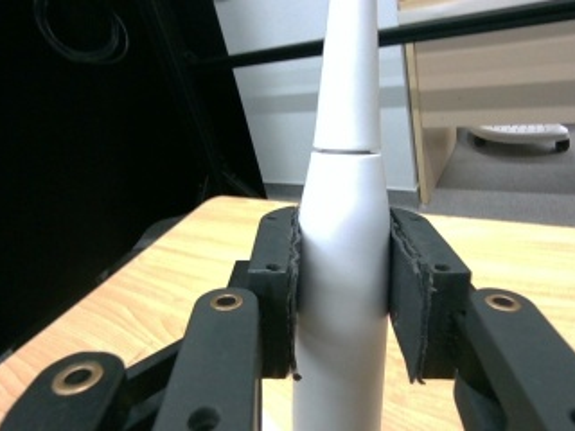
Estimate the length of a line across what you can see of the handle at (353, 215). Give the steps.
Real size ≈ 2.2 cm
Opposite edges: (299, 214), (388, 217)
Apparent size = √((388 - 299)² + (217 - 214)²) = 89 px
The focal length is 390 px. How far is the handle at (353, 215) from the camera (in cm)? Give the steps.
Distance from the camera = focal length × real size / apparent size = 390 × 2.2 / 89 = 9.6 cm
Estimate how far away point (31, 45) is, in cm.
104.1
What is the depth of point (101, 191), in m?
1.244
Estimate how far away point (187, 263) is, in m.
0.476
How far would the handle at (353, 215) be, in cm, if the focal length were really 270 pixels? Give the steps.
Distance from the camera = focal length × real size / apparent size = 270 × 2.2 / 89 = 6.7 cm
